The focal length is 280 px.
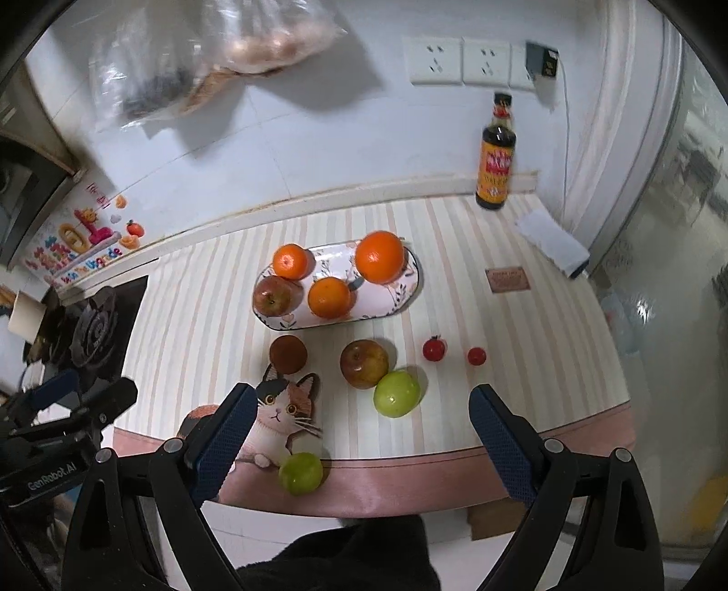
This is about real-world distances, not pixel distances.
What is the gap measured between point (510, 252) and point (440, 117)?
0.274m

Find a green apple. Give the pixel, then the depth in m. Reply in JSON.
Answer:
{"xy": [397, 393], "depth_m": 0.319}

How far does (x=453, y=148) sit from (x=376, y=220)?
0.703 ft

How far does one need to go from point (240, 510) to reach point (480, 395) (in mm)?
1337

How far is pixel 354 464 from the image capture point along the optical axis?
32.6 centimetres

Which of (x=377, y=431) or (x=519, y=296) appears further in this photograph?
(x=519, y=296)

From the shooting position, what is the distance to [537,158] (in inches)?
17.95

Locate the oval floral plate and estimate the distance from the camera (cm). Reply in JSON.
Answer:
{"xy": [405, 291], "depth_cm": 42.4}

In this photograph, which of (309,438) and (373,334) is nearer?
(309,438)

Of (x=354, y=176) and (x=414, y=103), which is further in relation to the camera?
(x=354, y=176)

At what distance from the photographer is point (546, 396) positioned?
1.056ft

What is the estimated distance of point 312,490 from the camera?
29.0cm

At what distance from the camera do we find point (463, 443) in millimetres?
317

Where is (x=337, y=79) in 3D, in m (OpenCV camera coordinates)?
(-0.039, -0.363, 0.334)

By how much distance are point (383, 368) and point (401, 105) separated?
1.379 ft

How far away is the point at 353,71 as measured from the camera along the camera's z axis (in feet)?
1.057

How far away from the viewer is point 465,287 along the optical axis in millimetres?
430

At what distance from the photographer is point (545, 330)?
1.212ft

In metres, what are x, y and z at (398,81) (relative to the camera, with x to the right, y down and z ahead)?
(0.058, -0.367, 0.341)
